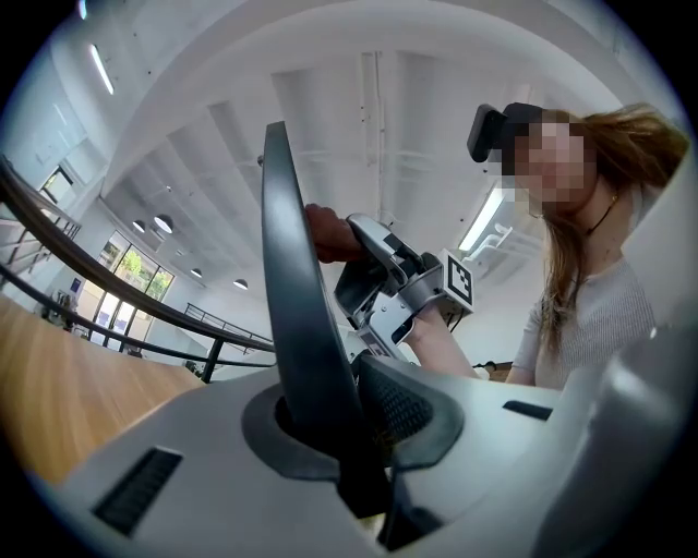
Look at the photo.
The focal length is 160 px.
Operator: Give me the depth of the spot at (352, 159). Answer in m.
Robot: Around 2.255 m
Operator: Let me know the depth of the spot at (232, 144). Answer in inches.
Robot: Around 91.2 in
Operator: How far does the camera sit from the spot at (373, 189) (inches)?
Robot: Around 102.7 in
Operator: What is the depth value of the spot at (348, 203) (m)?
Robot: Around 3.035 m
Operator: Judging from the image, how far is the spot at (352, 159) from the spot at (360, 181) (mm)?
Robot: Around 396 mm
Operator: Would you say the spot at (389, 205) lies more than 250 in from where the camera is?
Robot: Nope
